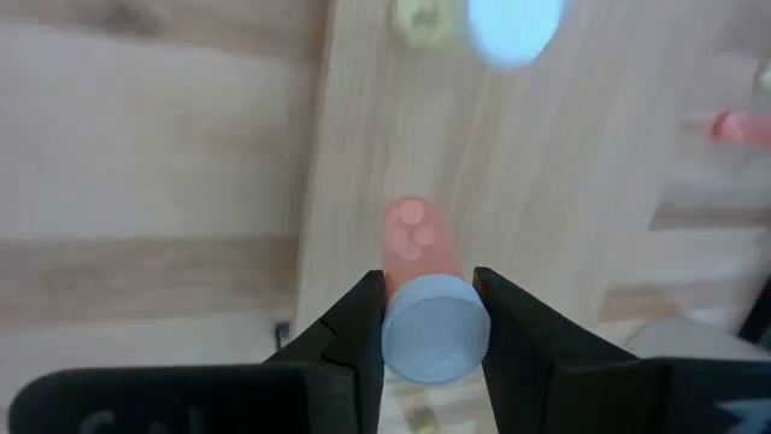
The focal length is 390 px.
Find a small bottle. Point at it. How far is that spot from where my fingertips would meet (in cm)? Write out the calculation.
Where the fingertips would meet: at (425, 289), depth ≈ 11.0 cm
Small bottle: at (437, 318), depth ≈ 8.2 cm
Ahead = object depth − fingertip depth = 8.2 − 11.0 = -2.8 cm
Right of the fingertips ≈ 0.0 cm
Down from the fingertips ≈ 0.2 cm
Distance = √(ahead² + right² + down²) = √((-2.8)² + 0.0² + 0.2²) = 2.8 cm
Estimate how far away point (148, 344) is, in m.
0.206
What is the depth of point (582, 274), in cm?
22.8
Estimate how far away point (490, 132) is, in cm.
16.9
